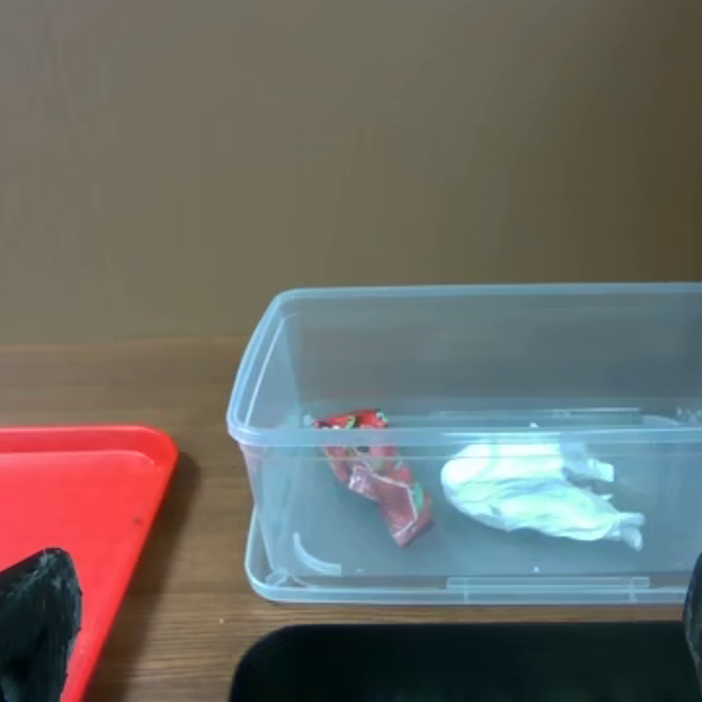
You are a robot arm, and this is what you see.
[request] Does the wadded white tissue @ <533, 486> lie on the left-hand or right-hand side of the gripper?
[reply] Right, that's it.
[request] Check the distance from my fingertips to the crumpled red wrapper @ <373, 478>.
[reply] The gap is 204 millimeters.
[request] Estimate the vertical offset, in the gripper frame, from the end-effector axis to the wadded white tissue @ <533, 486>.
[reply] For the arm to point straight at the wadded white tissue @ <533, 486>, its up/down shift in gripper coordinates is 115 millimeters down.
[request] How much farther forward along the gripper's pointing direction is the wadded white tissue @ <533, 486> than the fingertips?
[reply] I'd say 177 millimeters.
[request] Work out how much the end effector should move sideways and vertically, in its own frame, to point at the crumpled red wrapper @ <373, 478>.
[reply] Shift 5 millimeters to the left and 108 millimeters down.
